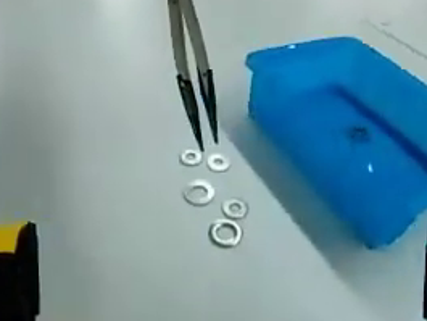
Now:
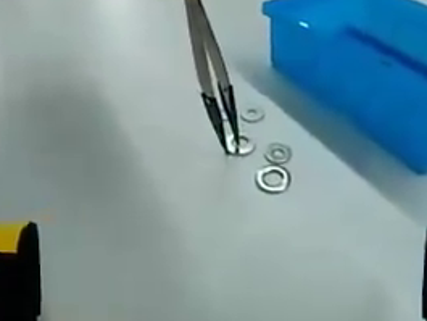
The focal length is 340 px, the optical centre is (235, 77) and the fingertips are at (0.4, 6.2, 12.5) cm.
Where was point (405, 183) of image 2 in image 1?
[354, 256]
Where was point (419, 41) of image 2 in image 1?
[401, 110]
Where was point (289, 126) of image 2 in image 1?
[251, 182]
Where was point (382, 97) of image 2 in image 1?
[352, 165]
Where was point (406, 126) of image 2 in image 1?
[368, 198]
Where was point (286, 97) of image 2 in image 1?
[254, 152]
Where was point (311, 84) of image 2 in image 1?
[283, 142]
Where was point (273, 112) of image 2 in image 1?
[238, 164]
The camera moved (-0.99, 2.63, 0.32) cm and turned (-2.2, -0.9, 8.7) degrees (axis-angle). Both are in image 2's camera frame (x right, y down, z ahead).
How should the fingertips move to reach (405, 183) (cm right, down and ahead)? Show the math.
Match in image 1: (354, 256)
Lens distortion: too large to triangulate
Depth ≈ 17.1 cm
Right of the camera ≈ 9.7 cm
Down from the camera ≈ 6.1 cm
From the fingertips = (right, down, depth) - fingertips = (9.7, 6.1, 17.1) - (0.4, 6.2, 12.5) = (9.3, -0.1, 4.6) cm
If I closed now, would that point be between the fingertips? no
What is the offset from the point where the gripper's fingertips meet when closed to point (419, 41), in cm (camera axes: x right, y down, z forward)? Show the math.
Match in image 1: (401, 110)
Lens distortion: too large to triangulate
Depth ≈ 26.0 cm
Right of the camera ≈ 15.8 cm
Down from the camera ≈ -3.1 cm
From the fingertips = (right, down, depth) - fingertips = (15.8, -3.1, 26.0) - (0.4, 6.2, 12.5) = (15.4, -9.3, 13.5) cm
If I closed now, would that point be between the fingertips? no
